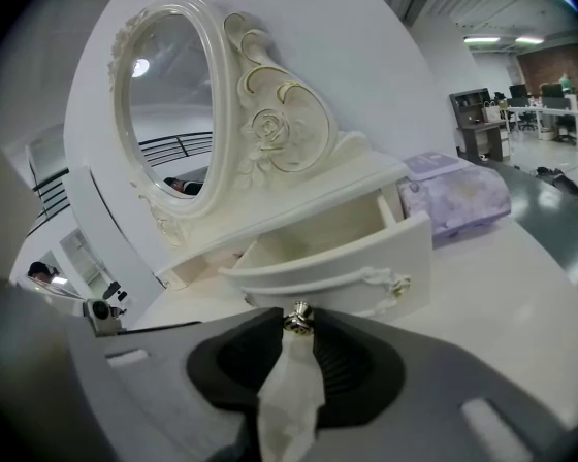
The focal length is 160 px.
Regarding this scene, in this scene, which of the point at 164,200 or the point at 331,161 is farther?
the point at 164,200

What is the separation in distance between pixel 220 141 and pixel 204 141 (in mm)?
5023

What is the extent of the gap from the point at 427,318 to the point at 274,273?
0.393 ft

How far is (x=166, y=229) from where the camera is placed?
475mm

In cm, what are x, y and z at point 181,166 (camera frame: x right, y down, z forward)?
(-305.5, -181.6, 375.8)

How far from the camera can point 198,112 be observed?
3595 mm

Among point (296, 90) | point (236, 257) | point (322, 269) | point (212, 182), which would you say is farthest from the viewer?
point (236, 257)

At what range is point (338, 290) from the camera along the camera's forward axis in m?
0.10

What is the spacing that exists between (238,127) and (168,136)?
5.31 meters

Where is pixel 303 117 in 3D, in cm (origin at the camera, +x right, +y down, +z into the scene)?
(2.0, -16.8, 19.8)

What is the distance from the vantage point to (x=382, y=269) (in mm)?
84

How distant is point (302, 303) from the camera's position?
0.10 metres

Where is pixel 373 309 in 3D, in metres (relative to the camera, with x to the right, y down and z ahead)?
(0.061, 0.058, 0.097)

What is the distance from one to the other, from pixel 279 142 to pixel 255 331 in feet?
0.77

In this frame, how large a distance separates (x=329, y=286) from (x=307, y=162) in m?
0.20

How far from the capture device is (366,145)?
195 mm

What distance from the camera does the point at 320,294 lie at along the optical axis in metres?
0.10

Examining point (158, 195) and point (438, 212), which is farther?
point (158, 195)

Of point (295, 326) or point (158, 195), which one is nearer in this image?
point (295, 326)

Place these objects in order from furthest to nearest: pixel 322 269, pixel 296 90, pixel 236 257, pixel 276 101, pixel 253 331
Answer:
pixel 236 257, pixel 276 101, pixel 296 90, pixel 322 269, pixel 253 331

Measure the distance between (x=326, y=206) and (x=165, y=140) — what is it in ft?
18.29

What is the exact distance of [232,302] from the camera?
0.807 ft

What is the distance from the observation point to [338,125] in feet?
0.65
